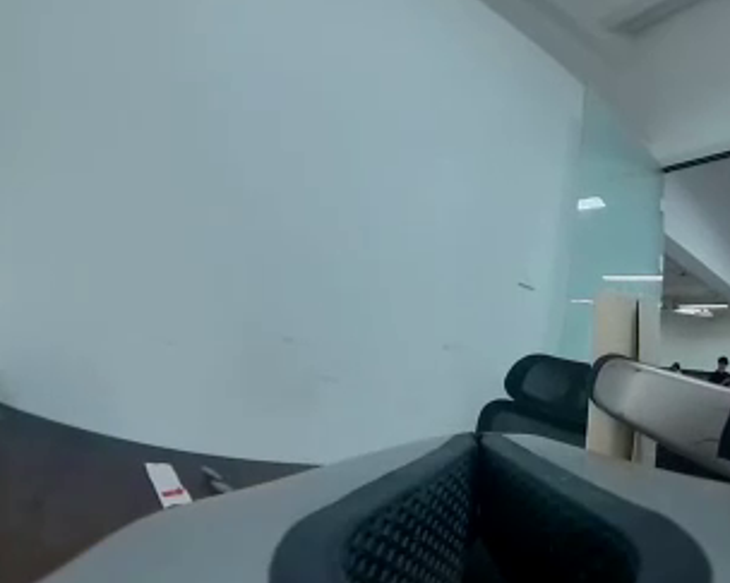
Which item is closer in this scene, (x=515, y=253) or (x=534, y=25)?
(x=515, y=253)

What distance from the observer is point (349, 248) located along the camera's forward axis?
3.693 feet

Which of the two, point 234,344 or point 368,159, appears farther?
point 368,159

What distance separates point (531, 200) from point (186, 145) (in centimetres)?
129.7

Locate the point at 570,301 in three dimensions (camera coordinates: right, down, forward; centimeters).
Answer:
(92.2, 5.7, 146.8)

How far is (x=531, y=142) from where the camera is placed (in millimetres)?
1427

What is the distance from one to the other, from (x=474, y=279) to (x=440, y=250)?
0.178 meters

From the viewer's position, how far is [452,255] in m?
1.261

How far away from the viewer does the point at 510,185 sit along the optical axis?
136.9cm

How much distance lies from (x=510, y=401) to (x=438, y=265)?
1.718 ft

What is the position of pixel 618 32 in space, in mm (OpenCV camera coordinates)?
(1904, -2128, 2002)

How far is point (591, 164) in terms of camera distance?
1.456 m

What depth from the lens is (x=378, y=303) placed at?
1.154 meters

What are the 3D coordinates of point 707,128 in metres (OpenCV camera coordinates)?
(2.186, -1.091, 1.541)

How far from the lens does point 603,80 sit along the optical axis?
6.948 feet

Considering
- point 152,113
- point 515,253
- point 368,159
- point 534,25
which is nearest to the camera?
point 152,113

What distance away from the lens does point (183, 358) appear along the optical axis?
96.3 centimetres

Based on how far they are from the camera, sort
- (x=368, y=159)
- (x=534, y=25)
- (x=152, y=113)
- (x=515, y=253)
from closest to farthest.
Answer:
(x=152, y=113) < (x=368, y=159) < (x=515, y=253) < (x=534, y=25)

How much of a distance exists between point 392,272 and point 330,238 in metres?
0.226

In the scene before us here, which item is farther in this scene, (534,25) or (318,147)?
(534,25)

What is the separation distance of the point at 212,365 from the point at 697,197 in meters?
3.667

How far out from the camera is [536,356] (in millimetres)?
1060

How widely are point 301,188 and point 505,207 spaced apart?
31.50 inches
